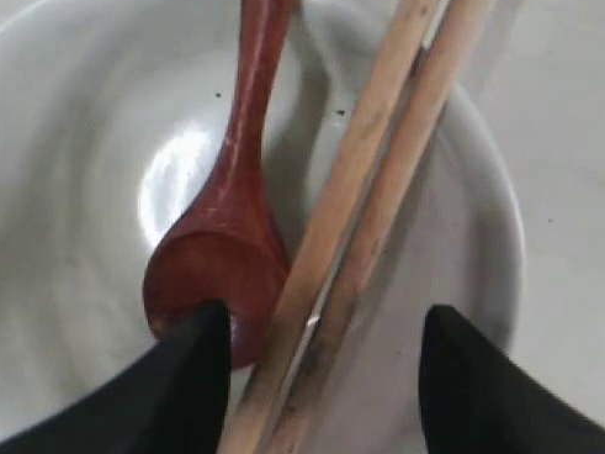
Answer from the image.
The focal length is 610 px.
A straight line from the spoon at column 226, row 257 to the chopsticks at column 392, row 157 would be 2.1 inches long.
The bowl at column 28, row 169 is at a depth of 5.8 inches.
The distance from the camera to the chopsticks at column 392, row 157 is 4.9 inches.
The range from the camera to the spoon at column 226, row 257 is 6.0 inches.
As far as I can tell, point column 73, row 31 is 4.9 inches from the camera.
